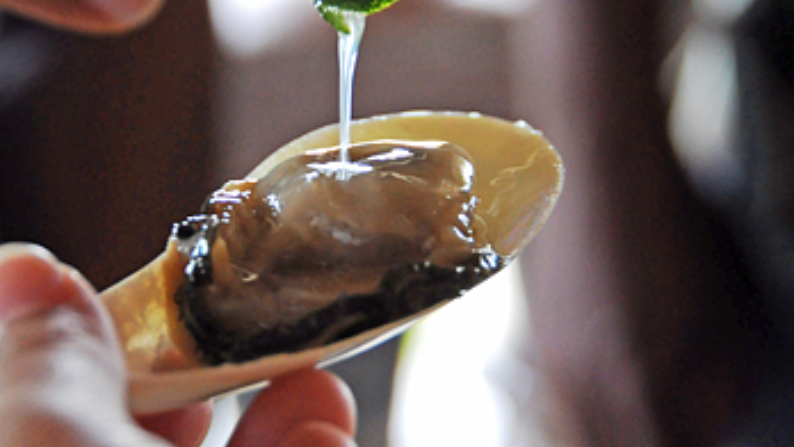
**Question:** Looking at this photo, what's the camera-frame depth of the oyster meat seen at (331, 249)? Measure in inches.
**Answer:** ~11.2 inches

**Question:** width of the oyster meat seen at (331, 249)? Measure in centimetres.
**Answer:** ~3.6 centimetres

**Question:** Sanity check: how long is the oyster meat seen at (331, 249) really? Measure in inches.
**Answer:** ~3.1 inches

